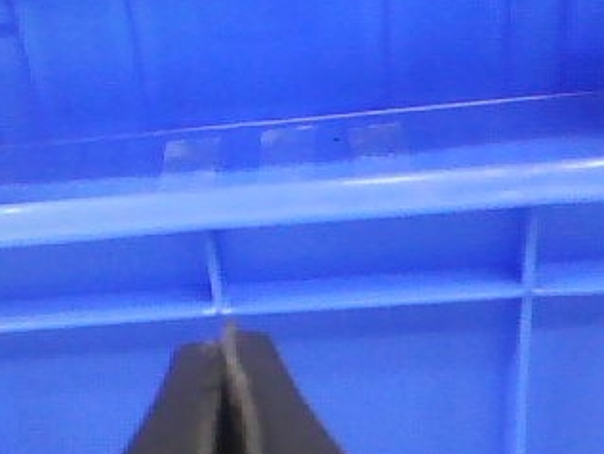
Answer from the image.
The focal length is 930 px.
Operator: Which of the spot at pixel [481, 88] or the box seen at [231, 235] is the shorter distance from the camera?
Robot: box seen at [231, 235]
Operator: Please tell me whether the spot at pixel [309, 386] or the spot at pixel [229, 229] is farther from the camera.
Robot: spot at pixel [309, 386]
Operator: Estimate the camera's range to the spot at pixel [300, 357]. (in inches)
Robot: 8.8
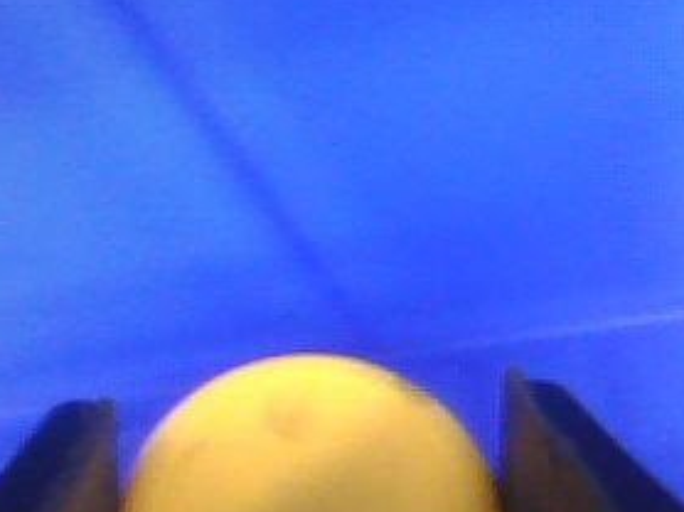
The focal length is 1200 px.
Operator: Which of the spot at pixel [621, 318] or the spot at pixel [527, 43] is the shorter distance from the camera?
Robot: spot at pixel [527, 43]
Operator: Please tell me whether the spot at pixel [205, 350] or the spot at pixel [621, 488] is farther from the camera.
Robot: spot at pixel [205, 350]
Operator: Estimate the camera's range to the spot at pixel [530, 222]. (in inches)
Robot: 6.6
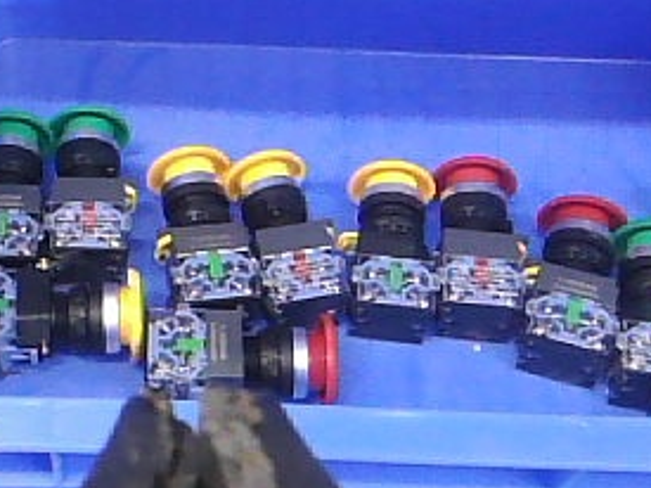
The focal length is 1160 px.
Operator: Which of the blue crate seen at [382, 451] or the spot at pixel [249, 337] is the shorter distance from the camera?
Robot: blue crate seen at [382, 451]
Operator: Please tell me whether the spot at pixel [443, 62] or the spot at pixel [249, 458] is farther from the camera.
Robot: spot at pixel [443, 62]
Operator: Estimate the camera's range to the spot at pixel [209, 458]. (in inches)
Robot: 4.2
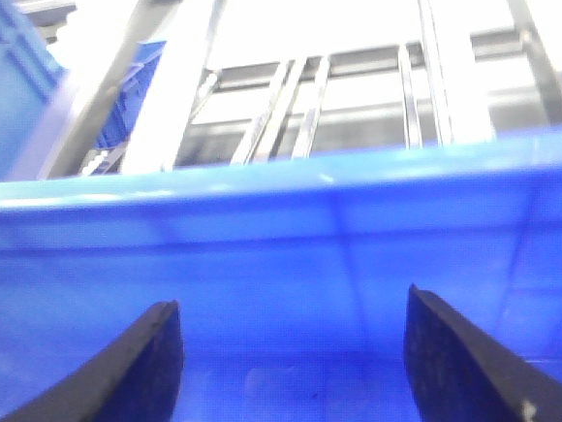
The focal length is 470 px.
Operator: Which of the spot at pixel [180, 128] or the blue box seen at [363, 232] is the shorter distance from the camera?
Robot: blue box seen at [363, 232]
Operator: Please tell me whether the spot at pixel [82, 332] or the spot at pixel [399, 256] is farther from the camera.
Robot: spot at pixel [82, 332]
Operator: Estimate the camera's range to the spot at pixel [166, 387]. (in inches)
Robot: 4.1
